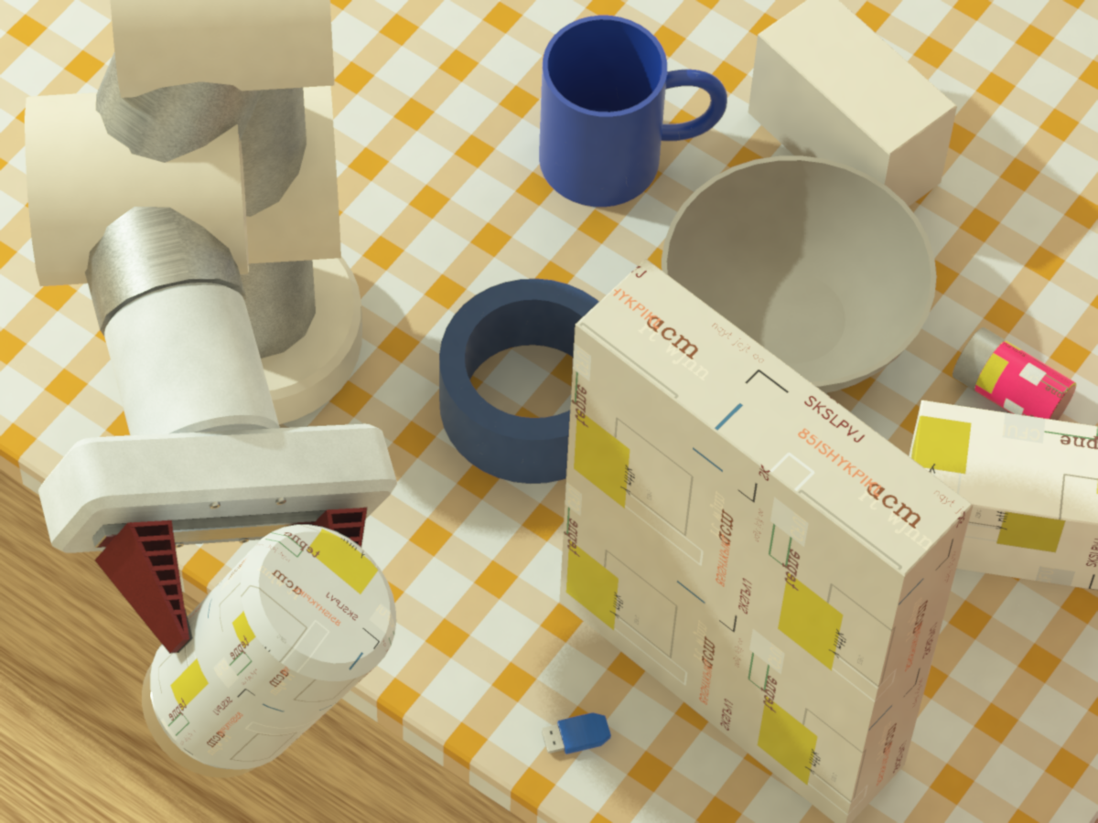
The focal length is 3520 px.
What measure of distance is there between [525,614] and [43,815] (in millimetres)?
853

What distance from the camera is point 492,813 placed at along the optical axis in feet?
8.69

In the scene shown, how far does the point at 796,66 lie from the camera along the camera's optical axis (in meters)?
1.99

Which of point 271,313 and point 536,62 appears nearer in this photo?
point 271,313

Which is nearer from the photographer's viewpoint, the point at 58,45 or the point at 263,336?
the point at 263,336

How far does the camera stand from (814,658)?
1.72 m

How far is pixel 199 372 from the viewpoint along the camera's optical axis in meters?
1.61

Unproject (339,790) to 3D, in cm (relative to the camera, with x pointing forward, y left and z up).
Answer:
(265.6, 15.8, -28.7)

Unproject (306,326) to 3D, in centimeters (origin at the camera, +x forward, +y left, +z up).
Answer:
(193.8, 13.3, 4.7)

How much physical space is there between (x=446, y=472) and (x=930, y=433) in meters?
0.27

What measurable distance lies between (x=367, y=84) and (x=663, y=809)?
0.49 meters

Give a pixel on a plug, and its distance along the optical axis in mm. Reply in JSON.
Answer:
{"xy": [576, 733], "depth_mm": 1852}

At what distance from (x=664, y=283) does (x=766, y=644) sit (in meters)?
0.20

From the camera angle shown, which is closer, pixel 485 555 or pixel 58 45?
pixel 485 555

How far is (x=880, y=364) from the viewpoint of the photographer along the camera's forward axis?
6.290 ft

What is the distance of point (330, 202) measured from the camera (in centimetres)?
180.4

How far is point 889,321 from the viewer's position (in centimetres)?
197.4

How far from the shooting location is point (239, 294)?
1.65 metres
